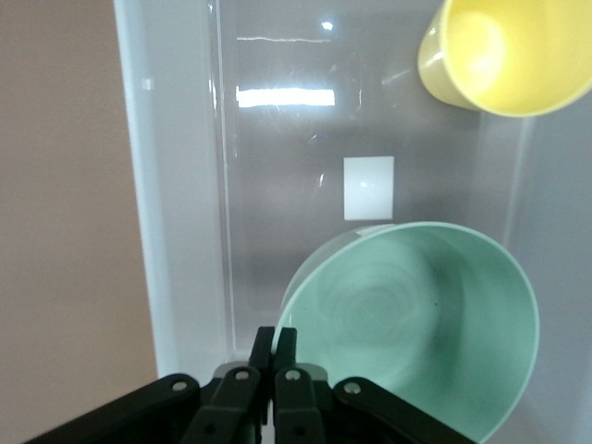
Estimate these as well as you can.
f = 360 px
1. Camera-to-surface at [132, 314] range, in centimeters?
30.2 centimeters
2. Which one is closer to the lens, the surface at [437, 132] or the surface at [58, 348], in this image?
The surface at [437, 132]
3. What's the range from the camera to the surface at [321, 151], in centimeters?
25.7 centimeters
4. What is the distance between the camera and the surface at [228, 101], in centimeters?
25.1 centimeters
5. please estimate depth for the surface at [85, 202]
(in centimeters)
27.9 centimeters
